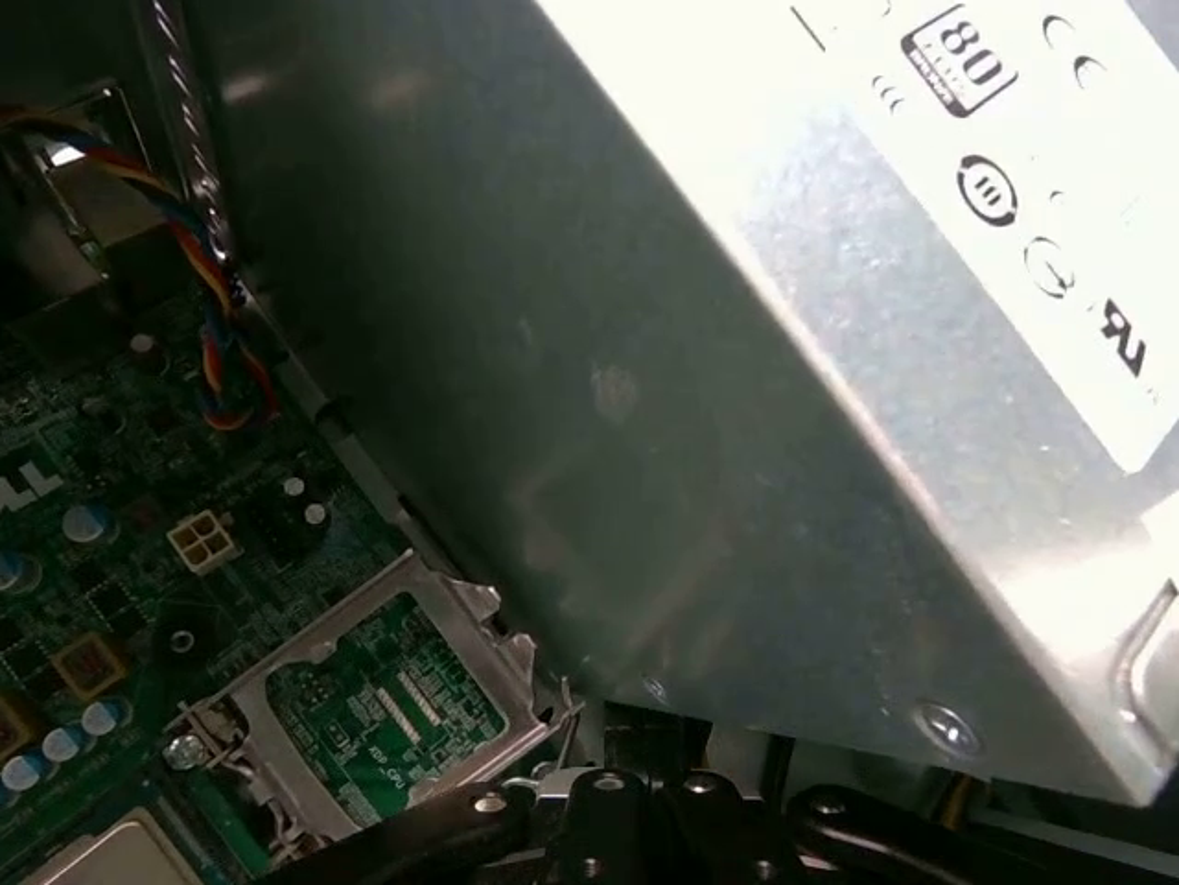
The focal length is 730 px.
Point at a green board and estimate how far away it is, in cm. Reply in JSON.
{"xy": [391, 710], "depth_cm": 16.7}
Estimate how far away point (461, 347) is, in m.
0.10
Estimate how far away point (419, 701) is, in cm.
16.9
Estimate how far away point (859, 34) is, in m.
0.06
